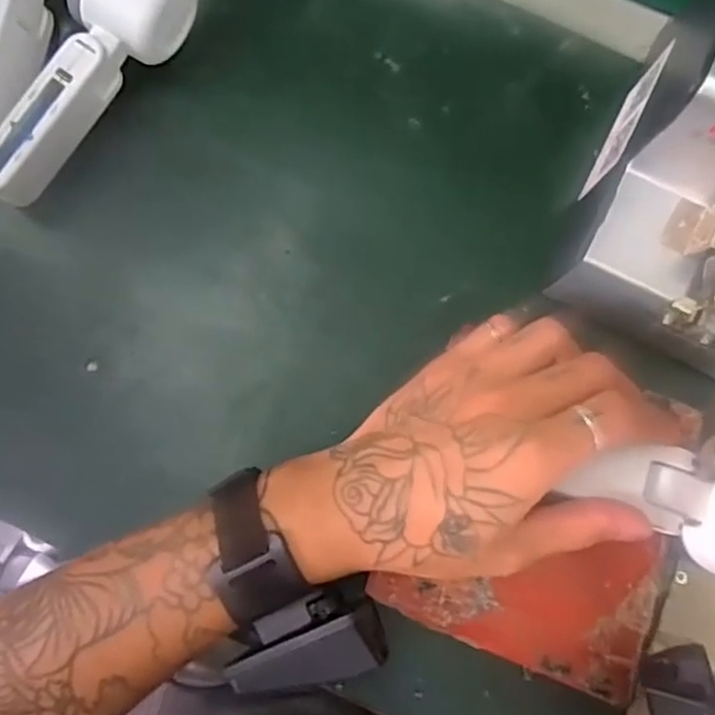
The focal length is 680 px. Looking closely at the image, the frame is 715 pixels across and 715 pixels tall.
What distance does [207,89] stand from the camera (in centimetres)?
39.8

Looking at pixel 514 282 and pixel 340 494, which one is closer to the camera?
pixel 340 494

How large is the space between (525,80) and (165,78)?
0.22 meters

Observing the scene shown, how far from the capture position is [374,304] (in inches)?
15.45

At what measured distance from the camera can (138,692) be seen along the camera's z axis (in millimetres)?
309

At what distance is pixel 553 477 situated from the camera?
0.28 meters

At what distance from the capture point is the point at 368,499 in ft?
0.96

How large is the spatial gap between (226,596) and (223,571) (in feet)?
0.04

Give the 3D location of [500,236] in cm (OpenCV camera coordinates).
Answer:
(8.4, -7.1, 39.2)

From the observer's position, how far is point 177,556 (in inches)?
11.73

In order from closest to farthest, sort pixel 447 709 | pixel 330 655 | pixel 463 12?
pixel 330 655 → pixel 447 709 → pixel 463 12

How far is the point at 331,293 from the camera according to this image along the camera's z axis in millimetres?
392

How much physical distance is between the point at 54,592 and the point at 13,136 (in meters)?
0.23

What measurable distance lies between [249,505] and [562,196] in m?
0.25

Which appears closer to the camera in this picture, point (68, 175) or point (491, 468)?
point (491, 468)

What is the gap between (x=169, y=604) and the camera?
293mm

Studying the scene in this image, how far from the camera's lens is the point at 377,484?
0.966ft

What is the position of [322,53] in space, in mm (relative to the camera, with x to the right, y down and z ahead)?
(-22, -190, 407)

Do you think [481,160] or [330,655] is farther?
[481,160]

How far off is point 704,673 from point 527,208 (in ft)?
0.80

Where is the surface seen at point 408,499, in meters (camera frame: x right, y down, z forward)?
(0.021, 0.060, 0.291)

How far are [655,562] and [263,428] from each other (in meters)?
0.21

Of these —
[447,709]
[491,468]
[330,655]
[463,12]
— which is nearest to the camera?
[491,468]
